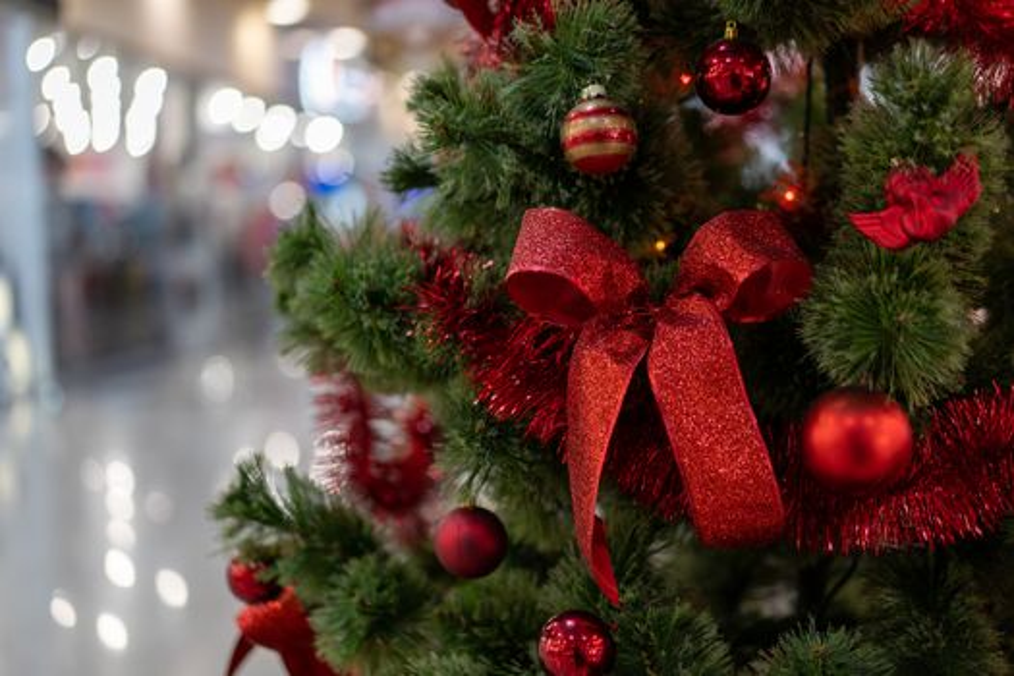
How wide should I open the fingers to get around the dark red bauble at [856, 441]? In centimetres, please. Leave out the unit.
6.3

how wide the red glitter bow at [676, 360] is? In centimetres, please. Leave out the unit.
16.1

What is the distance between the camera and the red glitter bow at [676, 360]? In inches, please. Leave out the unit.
40.6

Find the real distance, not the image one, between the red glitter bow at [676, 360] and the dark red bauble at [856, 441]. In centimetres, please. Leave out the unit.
13.7

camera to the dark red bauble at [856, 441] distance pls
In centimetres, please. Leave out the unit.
94.3

